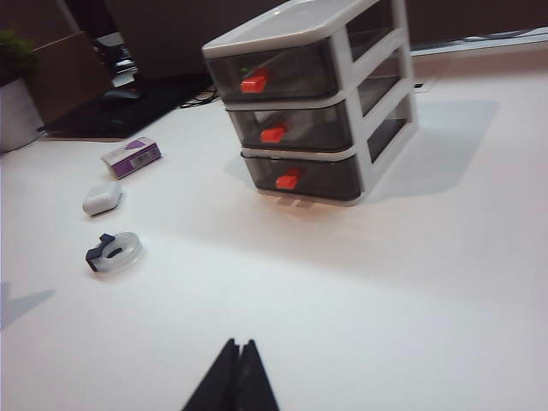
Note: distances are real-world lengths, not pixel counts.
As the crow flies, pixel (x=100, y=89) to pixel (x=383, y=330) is 110.0 cm.
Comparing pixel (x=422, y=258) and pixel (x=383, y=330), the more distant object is pixel (x=422, y=258).
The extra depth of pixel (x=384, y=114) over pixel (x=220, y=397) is 29.6 cm.
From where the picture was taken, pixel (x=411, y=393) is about 21.2 cm away.
